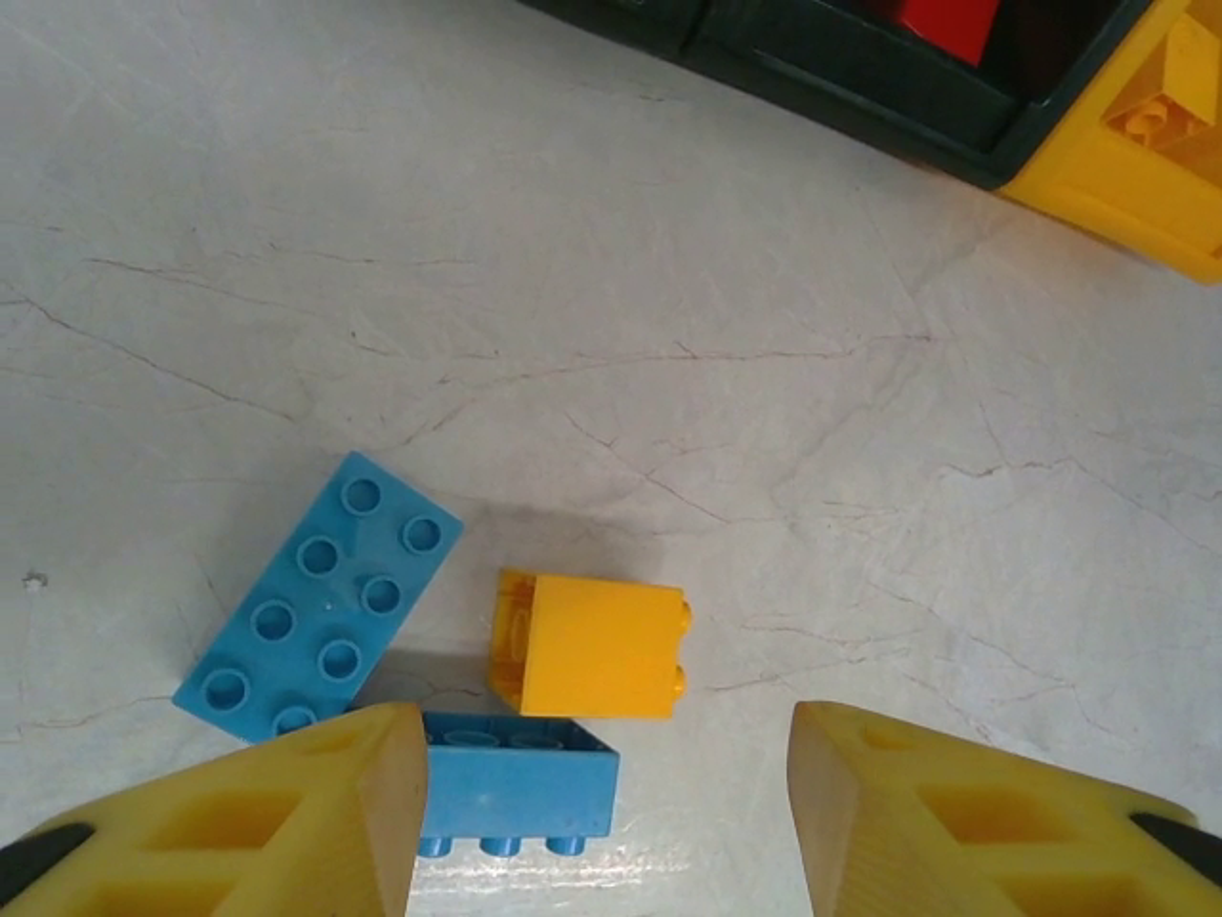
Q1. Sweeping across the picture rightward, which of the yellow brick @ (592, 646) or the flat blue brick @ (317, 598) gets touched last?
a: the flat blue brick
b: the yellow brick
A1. b

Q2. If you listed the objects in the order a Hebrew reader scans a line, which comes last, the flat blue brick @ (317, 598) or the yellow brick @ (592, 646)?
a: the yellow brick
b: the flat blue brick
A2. b

